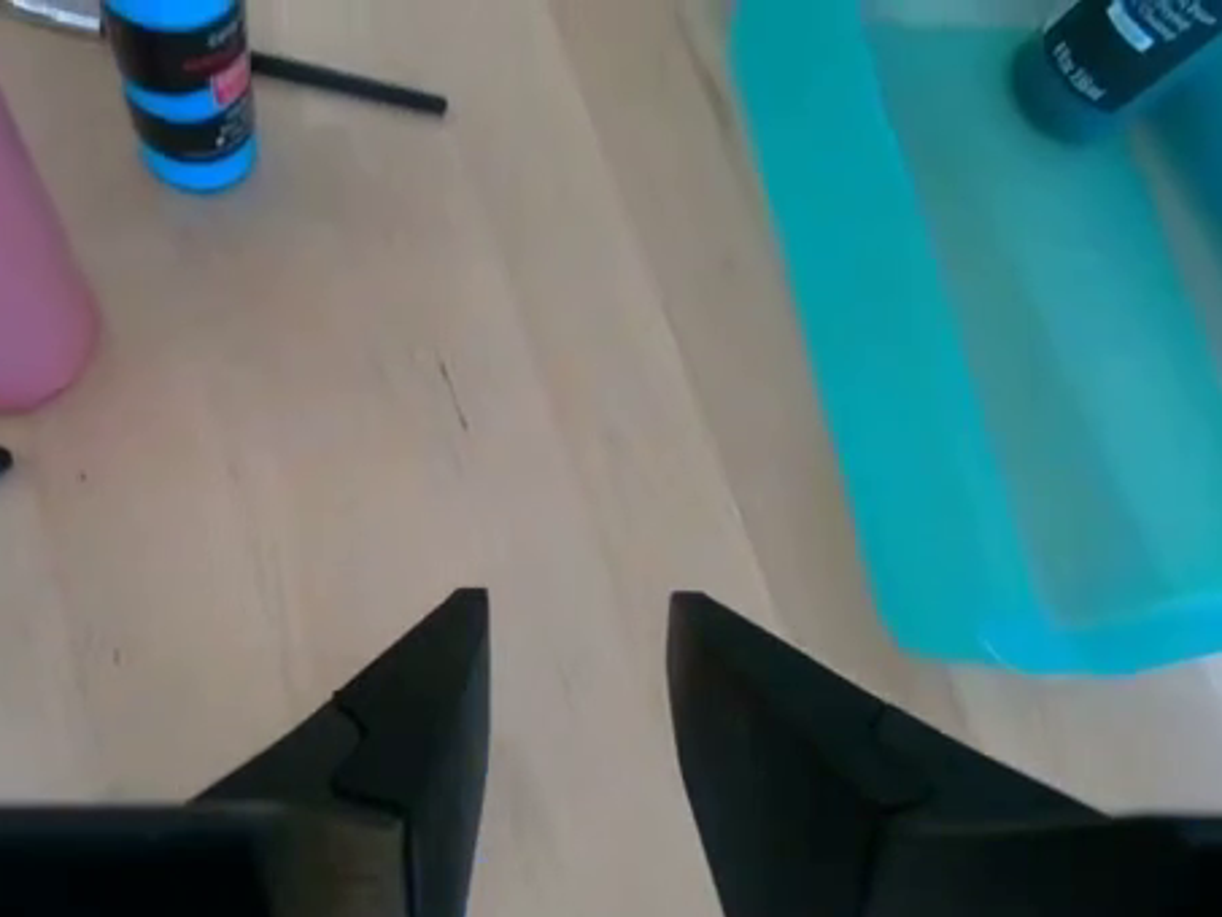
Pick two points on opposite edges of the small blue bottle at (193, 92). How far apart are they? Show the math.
Physical size ≈ 3.1 cm
Edges: (126, 98), (250, 88)
Apparent size = √((250 − 126)² + (98 − 88)²) = 124 px
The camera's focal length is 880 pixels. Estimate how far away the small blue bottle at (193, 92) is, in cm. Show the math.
Distance = focal length × physical size ÷ apparent size = 880 × 3.1 ÷ 124 = 22.0 cm
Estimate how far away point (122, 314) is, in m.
0.242
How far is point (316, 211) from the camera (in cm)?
26.3
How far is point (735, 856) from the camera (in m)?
0.084
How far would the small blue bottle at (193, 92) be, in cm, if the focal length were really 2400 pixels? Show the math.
Distance = focal length × physical size ÷ apparent size = 2400 × 3.1 ÷ 124 = 60.0 cm
